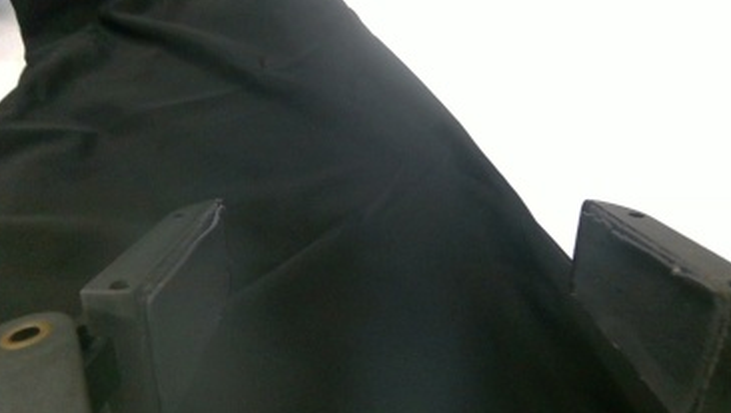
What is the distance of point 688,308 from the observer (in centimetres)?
6.7

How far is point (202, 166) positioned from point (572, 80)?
0.547 ft

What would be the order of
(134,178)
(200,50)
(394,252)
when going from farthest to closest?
(200,50), (134,178), (394,252)

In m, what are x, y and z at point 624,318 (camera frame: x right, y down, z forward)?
(0.049, 0.021, 0.082)

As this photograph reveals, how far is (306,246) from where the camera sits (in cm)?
15.0

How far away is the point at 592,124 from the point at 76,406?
0.626 feet

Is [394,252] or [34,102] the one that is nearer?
[394,252]

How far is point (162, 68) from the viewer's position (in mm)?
218

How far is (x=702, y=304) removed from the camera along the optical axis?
6.4 cm

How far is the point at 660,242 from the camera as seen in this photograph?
0.076 metres

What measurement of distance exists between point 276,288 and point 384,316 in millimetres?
36

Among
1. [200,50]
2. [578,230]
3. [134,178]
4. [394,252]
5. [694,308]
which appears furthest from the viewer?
[200,50]

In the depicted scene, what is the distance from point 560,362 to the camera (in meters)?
0.109

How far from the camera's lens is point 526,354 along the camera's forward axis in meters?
0.117

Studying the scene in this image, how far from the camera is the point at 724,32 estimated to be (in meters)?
0.201

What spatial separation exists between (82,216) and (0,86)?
0.153 meters

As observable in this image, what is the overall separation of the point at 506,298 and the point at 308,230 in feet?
0.229

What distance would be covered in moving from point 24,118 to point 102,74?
41mm

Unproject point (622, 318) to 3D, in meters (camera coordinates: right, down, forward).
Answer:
(0.048, 0.021, 0.083)

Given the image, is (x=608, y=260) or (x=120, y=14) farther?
(x=120, y=14)

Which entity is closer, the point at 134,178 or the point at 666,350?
the point at 666,350

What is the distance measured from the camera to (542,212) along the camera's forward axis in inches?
6.26

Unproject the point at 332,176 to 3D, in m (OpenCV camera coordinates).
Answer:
(-0.013, -0.012, 0.169)
